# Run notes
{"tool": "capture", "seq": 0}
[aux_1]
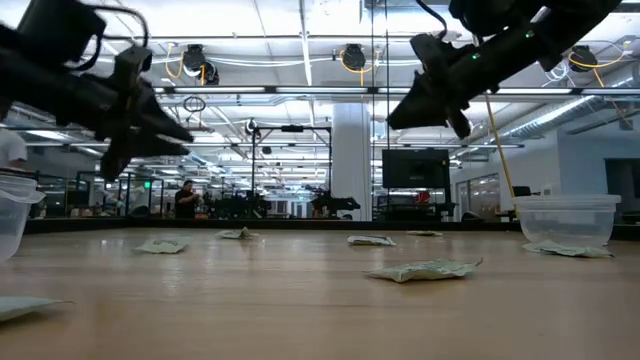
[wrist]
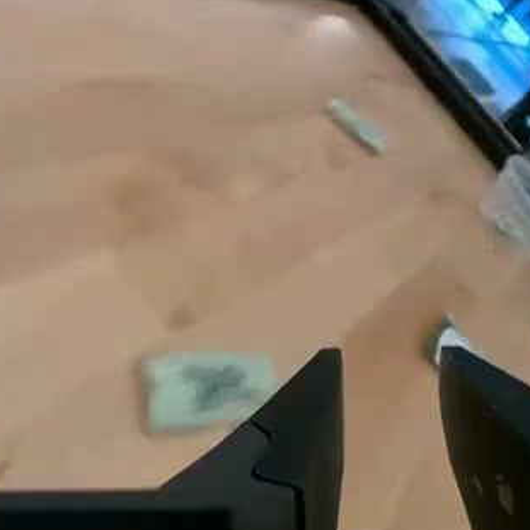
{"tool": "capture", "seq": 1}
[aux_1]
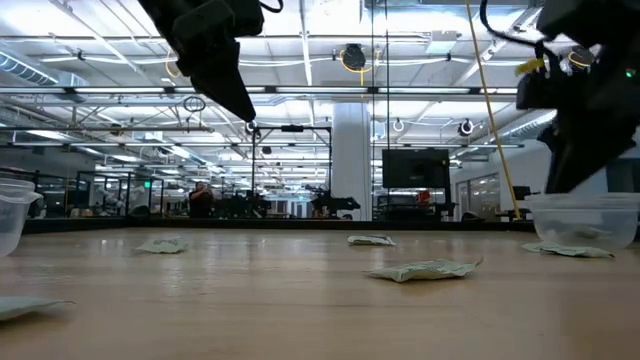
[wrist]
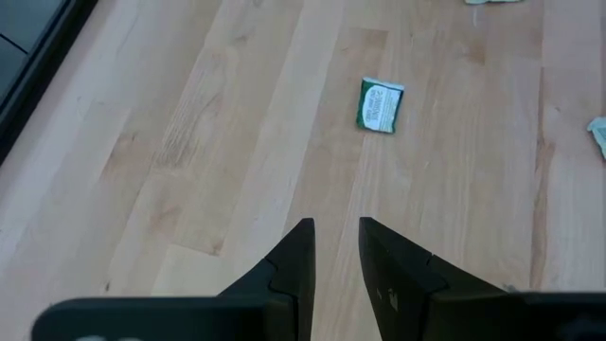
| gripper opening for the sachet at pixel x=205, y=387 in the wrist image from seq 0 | 3.2 centimeters. |
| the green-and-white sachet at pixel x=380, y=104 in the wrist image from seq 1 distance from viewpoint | 27.7 centimeters. |
